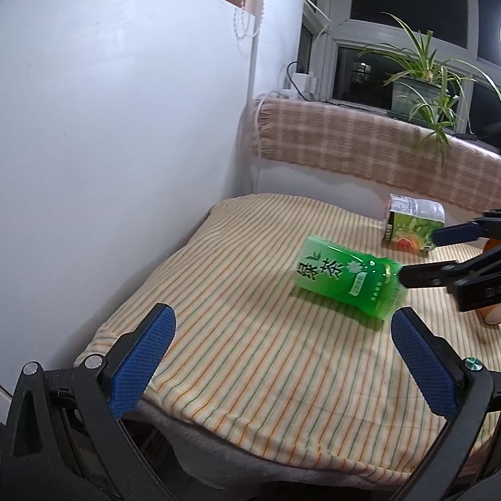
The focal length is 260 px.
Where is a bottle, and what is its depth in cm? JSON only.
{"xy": [360, 280], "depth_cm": 25.0}
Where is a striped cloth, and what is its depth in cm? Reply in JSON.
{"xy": [337, 139], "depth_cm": 49.6}
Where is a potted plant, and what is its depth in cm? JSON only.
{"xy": [426, 89], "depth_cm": 47.5}
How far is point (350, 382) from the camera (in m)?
0.198
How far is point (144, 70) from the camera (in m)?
0.248
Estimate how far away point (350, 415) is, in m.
0.170
